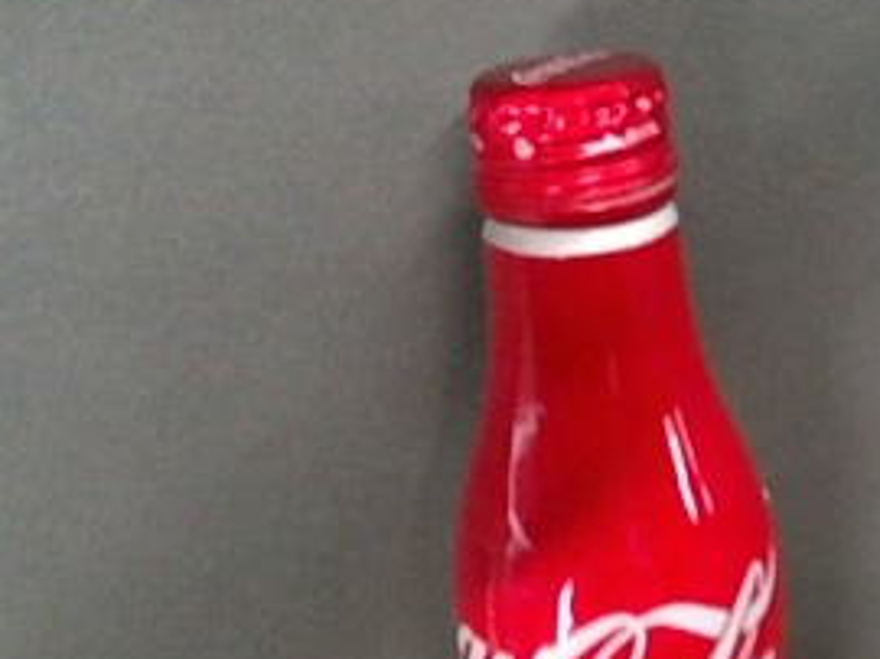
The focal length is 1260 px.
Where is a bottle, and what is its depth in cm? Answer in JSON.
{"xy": [617, 572], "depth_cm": 16.4}
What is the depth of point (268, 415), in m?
0.204
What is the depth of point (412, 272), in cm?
19.7
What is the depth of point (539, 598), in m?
0.165
